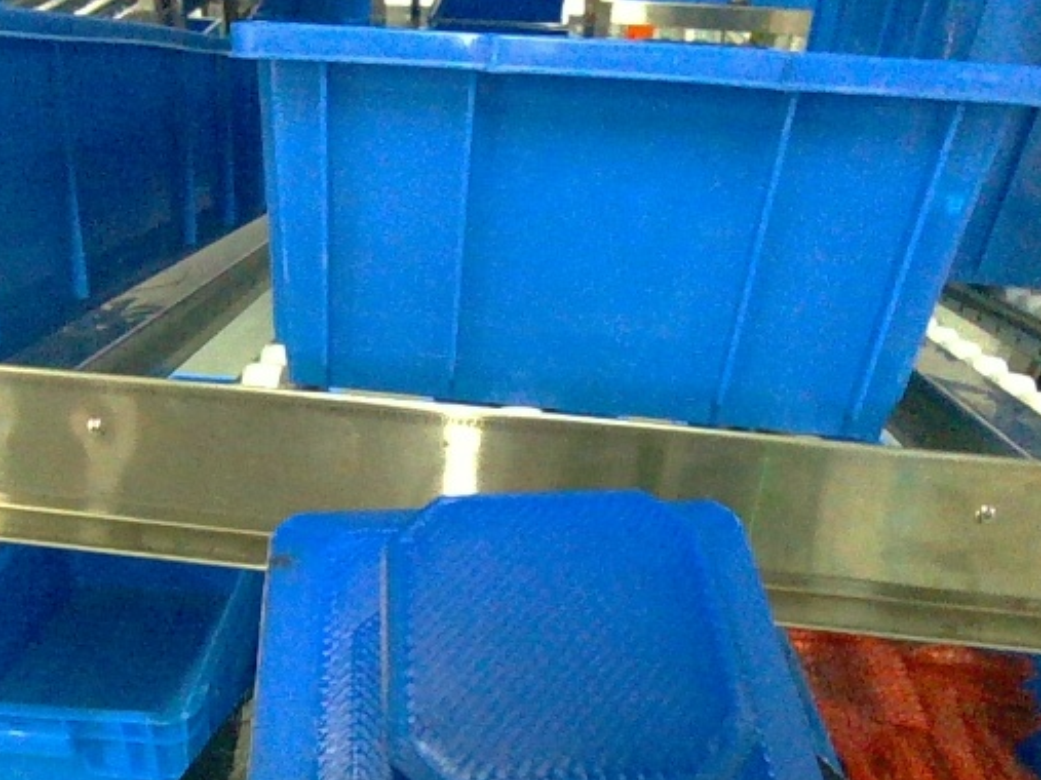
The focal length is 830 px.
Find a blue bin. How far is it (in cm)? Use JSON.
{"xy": [705, 235], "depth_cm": 36.5}
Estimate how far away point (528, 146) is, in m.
0.354
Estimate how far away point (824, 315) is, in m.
0.379
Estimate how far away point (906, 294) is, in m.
0.372
